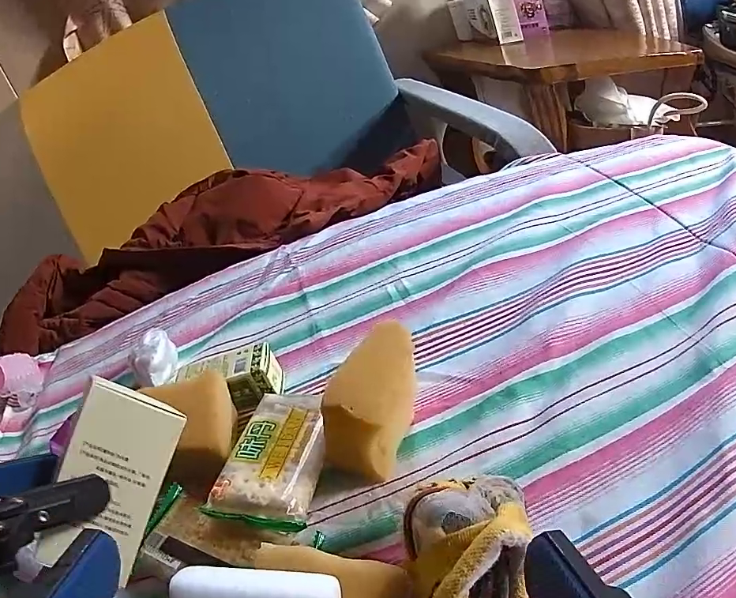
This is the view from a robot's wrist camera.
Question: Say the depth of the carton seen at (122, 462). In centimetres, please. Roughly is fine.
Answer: Estimated at 20 centimetres.

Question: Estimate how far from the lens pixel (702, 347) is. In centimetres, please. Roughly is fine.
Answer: Its depth is about 25 centimetres.

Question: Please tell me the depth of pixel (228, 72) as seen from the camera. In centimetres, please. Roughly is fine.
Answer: Maybe 88 centimetres.

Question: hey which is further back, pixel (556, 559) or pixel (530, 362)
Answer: Farther: pixel (530, 362)

